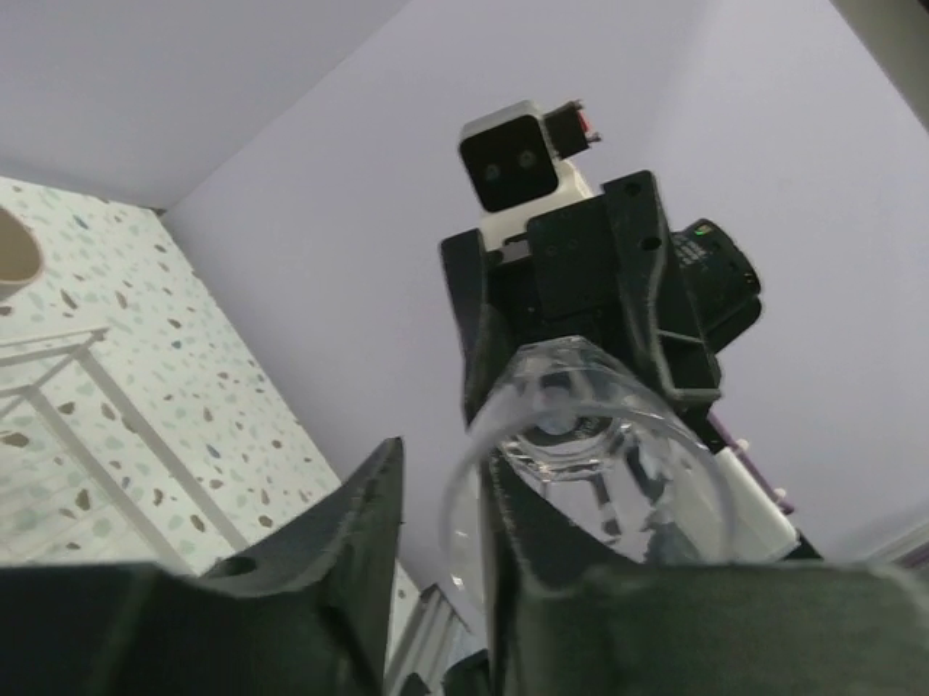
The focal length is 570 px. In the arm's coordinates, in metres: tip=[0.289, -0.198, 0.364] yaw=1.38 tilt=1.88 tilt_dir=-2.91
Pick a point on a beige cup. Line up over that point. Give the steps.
Beige cup: pixel (21, 254)
Going straight down, the gripper lands: below the image
Gap right in the image: about -0.200 m
Gap up in the image: about 0.277 m
Image right, in the arm's axes = (cos(yaw), sin(yaw)) = (cos(1.38), sin(1.38)) = (0.190, 0.982)
Image up, in the arm's axes = (-sin(yaw), cos(yaw)) = (-0.982, 0.190)
Move = gap right * image right + gap up * image up = -0.200 * (0.190, 0.982) + 0.277 * (-0.982, 0.190) = (-0.310, -0.144) m
Target = tip + move = (0.289, -0.198) + (-0.310, -0.144) = (-0.021, -0.342) m
Length of the move = sqrt((-0.310)^2 + (-0.144)^2) = 0.342 m
Lined up to begin with (within 0.02 m)? 0.342 >= 0.02, so no
